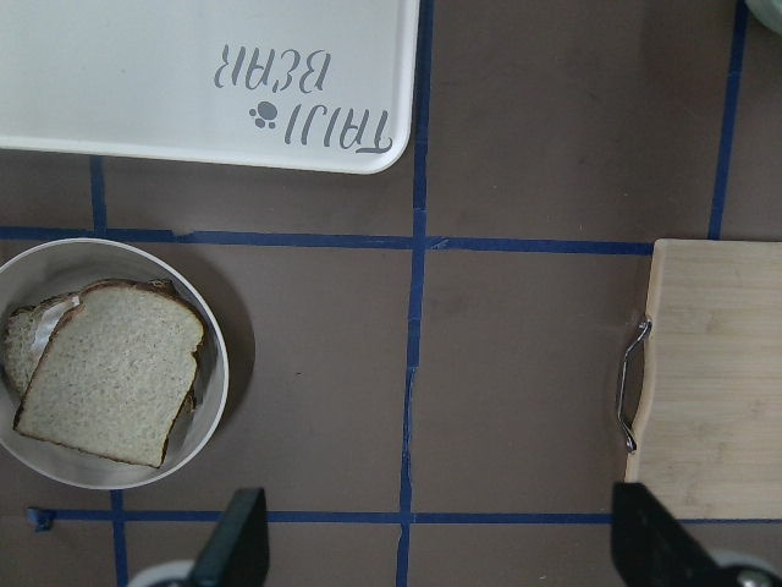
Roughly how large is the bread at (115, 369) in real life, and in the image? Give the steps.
Physical size: about 14.2 cm
Opposite edges: (84, 450), (149, 283)
Size in pixels = sqrt((149 - 84)^2 + (450 - 283)^2) = 179 px
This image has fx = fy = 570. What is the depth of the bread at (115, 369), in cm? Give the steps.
Distance = focal length * physical size / size in pixels = 570 * 14.2 / 179 = 45.2 cm
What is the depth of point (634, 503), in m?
0.13
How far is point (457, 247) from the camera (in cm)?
44.9
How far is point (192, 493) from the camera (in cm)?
48.2
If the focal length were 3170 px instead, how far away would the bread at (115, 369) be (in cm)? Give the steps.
Distance = focal length * physical size / size in pixels = 3170 * 14.2 / 179 = 251.5 cm
